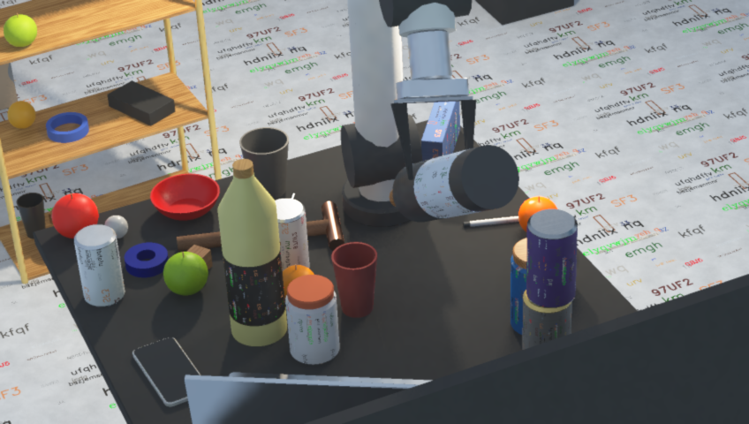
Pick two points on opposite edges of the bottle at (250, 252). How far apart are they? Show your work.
True size: about 8.8 cm
Endpoints: (222, 255), (280, 249)
Apparent size = sqrt((280 - 222)^2 + (255 - 249)^2) = 58 px
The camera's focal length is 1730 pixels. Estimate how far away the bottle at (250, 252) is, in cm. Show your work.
Distance from the camera = focal length * true size / apparent size = 1730 * 8.8 / 58 = 262.5 cm
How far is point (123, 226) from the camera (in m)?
2.921
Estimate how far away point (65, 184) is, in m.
4.506
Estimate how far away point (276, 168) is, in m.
2.975
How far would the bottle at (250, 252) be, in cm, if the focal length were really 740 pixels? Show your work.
Distance from the camera = focal length * true size / apparent size = 740 * 8.8 / 58 = 112.3 cm
